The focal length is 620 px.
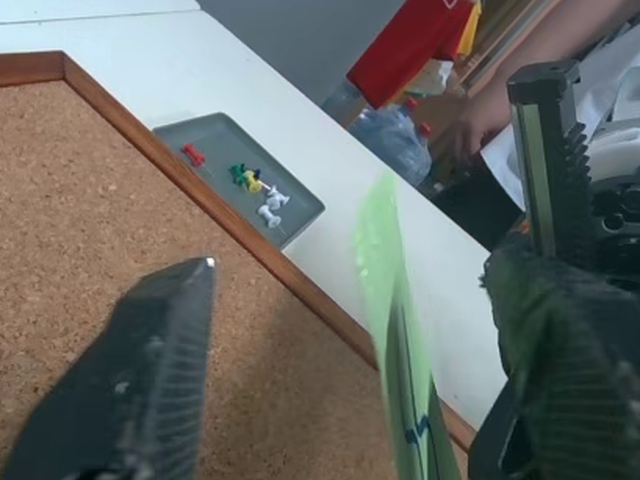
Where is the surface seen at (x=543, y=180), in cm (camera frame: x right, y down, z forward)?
(4.9, -1.3, 13.5)

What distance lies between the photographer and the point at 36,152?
0.232 meters

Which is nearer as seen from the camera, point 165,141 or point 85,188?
point 85,188

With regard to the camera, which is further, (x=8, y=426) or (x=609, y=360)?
(x=8, y=426)

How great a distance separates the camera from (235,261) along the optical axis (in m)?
0.268

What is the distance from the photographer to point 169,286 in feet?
0.292

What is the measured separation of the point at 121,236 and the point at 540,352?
179 mm

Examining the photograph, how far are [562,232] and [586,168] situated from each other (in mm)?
15

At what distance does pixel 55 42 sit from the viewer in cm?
32.1

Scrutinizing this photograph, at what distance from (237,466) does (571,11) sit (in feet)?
2.805

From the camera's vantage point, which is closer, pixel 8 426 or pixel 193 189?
pixel 8 426

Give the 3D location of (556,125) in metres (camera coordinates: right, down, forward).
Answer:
(0.049, -0.024, 0.129)

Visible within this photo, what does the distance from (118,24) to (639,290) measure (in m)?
0.368

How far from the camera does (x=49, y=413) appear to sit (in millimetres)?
67

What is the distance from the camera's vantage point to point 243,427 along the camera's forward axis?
7.91 inches

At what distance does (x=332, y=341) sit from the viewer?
272 millimetres

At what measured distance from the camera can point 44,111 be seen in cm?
25.4
